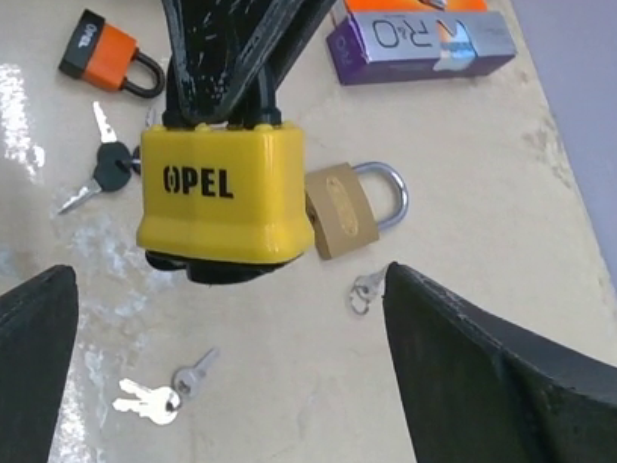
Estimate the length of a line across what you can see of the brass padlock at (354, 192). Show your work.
Actual size ≈ 6.4 cm
Endpoints: (346, 164), (368, 242)
Apparent size = √((368 − 346)² + (242 − 164)²) = 81 px
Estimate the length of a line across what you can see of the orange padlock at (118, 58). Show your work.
Actual size ≈ 4.1 cm
Endpoints: (105, 89), (129, 37)
Apparent size = √((129 − 105)² + (89 − 37)²) = 57 px
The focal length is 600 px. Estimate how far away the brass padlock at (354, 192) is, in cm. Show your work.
Distance = focal length × actual size / apparent size = 600 × 6.4 / 81 = 47.4 cm
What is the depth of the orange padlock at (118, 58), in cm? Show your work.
Distance = focal length × actual size / apparent size = 600 × 4.1 / 57 = 43.2 cm
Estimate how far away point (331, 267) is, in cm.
45.6
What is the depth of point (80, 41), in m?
0.392
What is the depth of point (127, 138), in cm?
41.3
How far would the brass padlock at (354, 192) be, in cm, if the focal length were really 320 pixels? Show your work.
Distance = focal length × actual size / apparent size = 320 × 6.4 / 81 = 25.3 cm
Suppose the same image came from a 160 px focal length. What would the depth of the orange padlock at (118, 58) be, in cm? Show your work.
Distance = focal length × actual size / apparent size = 160 × 4.1 / 57 = 11.5 cm
